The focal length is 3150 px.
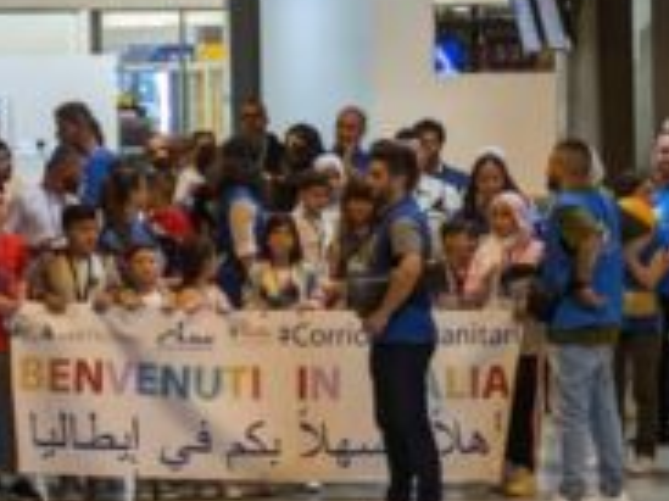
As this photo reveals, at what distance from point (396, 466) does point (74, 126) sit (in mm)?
3895

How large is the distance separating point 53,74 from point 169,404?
53.0ft

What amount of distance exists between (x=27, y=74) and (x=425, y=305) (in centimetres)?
1800

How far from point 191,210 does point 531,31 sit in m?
5.29

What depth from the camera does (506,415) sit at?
48.7 ft

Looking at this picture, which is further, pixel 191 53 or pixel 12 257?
pixel 191 53

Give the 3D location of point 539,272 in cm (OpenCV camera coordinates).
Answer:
(94, 10, 1438)

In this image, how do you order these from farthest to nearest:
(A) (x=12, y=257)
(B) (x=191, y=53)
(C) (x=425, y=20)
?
1. (B) (x=191, y=53)
2. (C) (x=425, y=20)
3. (A) (x=12, y=257)

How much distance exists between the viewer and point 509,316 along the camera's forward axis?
14.8m

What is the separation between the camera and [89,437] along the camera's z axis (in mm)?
14733

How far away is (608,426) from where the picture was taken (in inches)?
532

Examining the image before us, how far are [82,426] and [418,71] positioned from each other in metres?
11.7

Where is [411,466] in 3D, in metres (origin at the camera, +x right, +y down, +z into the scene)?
(0.33, 0.91, 13.34)

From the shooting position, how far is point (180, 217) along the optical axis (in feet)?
52.2

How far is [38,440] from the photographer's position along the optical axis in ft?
48.3

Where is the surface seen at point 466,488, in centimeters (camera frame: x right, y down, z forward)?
(63, 114, 1511)

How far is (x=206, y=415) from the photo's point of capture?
48.5 ft

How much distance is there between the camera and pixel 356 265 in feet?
46.0

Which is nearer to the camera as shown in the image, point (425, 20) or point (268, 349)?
point (268, 349)

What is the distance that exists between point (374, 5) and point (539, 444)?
35.6 ft

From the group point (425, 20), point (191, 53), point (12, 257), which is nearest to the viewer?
point (12, 257)

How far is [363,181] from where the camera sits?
1416cm
